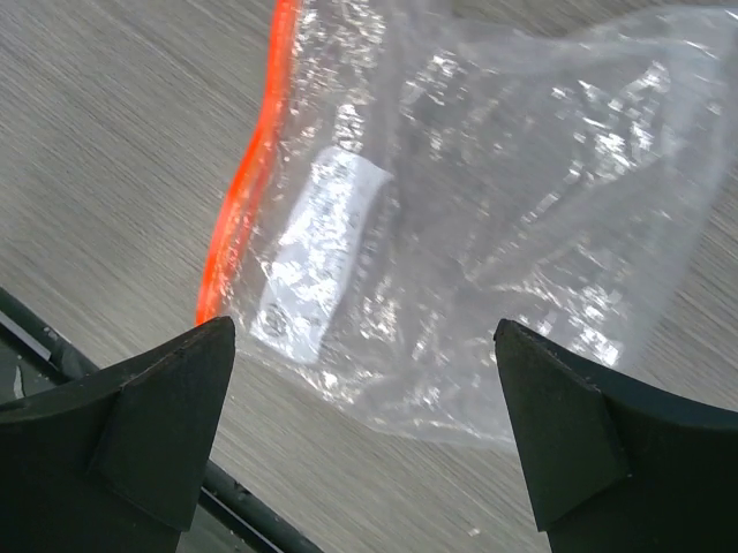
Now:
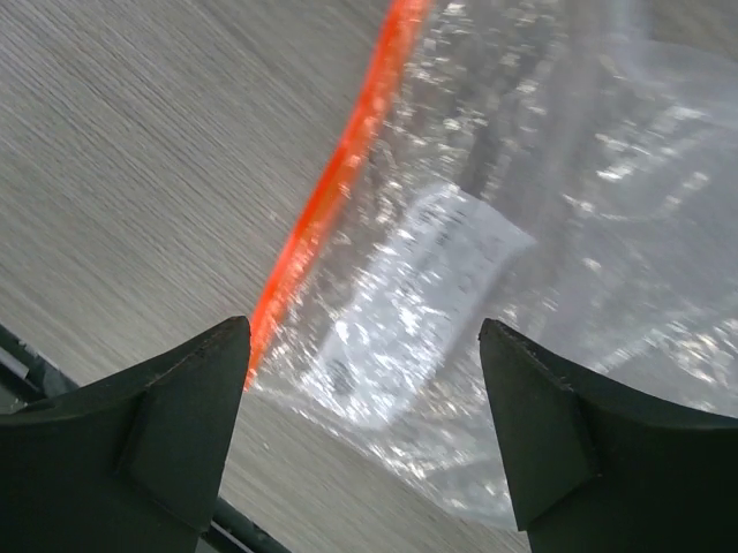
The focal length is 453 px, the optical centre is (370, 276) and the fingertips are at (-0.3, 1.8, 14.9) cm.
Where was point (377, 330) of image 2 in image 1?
[297, 270]
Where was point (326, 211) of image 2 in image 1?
[250, 180]
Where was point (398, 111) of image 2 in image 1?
[291, 95]
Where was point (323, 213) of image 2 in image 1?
[249, 182]
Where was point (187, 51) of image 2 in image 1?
[153, 80]
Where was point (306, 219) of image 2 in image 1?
[235, 187]
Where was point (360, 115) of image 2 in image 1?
[267, 103]
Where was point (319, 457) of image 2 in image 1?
[276, 404]
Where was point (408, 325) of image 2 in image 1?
[318, 262]
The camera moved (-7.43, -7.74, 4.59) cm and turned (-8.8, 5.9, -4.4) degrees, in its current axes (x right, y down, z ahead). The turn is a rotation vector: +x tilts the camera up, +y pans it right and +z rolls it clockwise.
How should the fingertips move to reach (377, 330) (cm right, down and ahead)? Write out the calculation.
In image 1: (297, 270)
Lens distortion: small
With the camera's turn undone = (297, 270) rotated by (8.8, -5.9, 4.4) degrees = (250, 191)
Parallax in y = 191 - 330 = -139 px
Pixels from centre = 191 - 276 = -85 px
Depth = (focal length × move down - pixels from centre × move ahead) / parallax = (453 × (-7.74) - (-85) × 4.59) / (-139) = (-3506.22 - (-390.15)) / (-139) = -3116.07 / (-139) = 22.4 cm
Right of the camera = (x - centre x) × depth / focal length = (377 - 370) × 22.4 / 453 = 0.3 cm
Down from the camera = (y - centre y) × depth / focal length = (330 - 276) × 22.4 / 453 = 2.7 cm
From the fingertips = (right, down, depth) - fingertips = (0.3, 2.7, 22.4) - (-0.3, 1.8, 14.9) = (0.6, 0.9, 7.5) cm
Is that point where the fingertips would close? no
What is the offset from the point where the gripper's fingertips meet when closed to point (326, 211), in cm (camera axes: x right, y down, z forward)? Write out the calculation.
In image 1: (250, 180)
Lens distortion: small
With the camera's turn undone = (250, 180) rotated by (8.8, -5.9, 4.4) degrees = (202, 88)
Parallax in x = 202 - 326 = -124 px
Pixels from centre = 202 - 370 = -168 px
Depth = (focal length × move right - pixels from centre × move ahead) / parallax = (453 × (-7.43) - (-168) × 4.59) / (-124) = (-3365.79 - (-771.12)) / (-124) = -2594.67 / (-124) = 20.9 cm
Right of the camera = (x - centre x) × depth / focal length = (326 - 370) × 20.9 / 453 = -2.0 cm
Down from the camera = (y - centre y) × depth / focal length = (211 - 276) × 20.9 / 453 = -3.0 cm
From the fingertips = (right, down, depth) - fingertips = (-2.0, -3.0, 20.9) - (-0.3, 1.8, 14.9) = (-1.7, -4.8, 6.0) cm
Is that point where the fingertips would close? no
